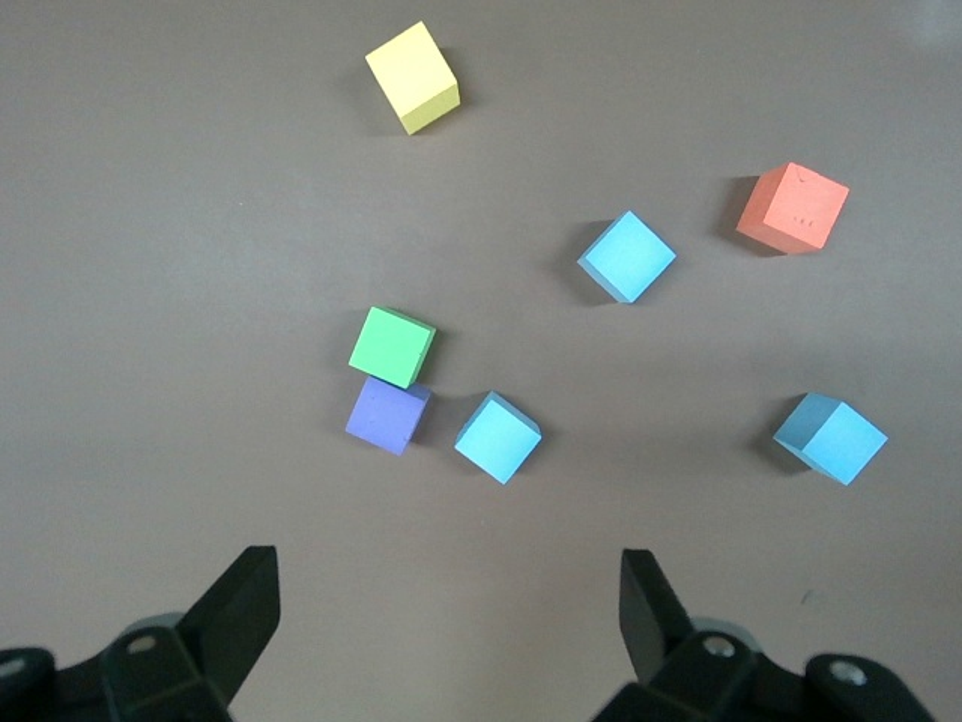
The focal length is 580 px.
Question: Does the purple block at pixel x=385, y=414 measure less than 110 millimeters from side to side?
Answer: Yes.

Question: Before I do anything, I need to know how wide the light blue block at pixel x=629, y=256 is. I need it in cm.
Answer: 6.7 centimeters.

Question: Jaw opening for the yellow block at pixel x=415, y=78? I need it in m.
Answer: 0.060 meters.

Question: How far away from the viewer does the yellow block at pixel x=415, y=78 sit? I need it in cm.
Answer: 52.6 centimeters.

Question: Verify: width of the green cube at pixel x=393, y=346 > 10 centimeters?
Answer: No.

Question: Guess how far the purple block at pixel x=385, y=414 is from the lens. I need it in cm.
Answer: 56.0 centimeters.

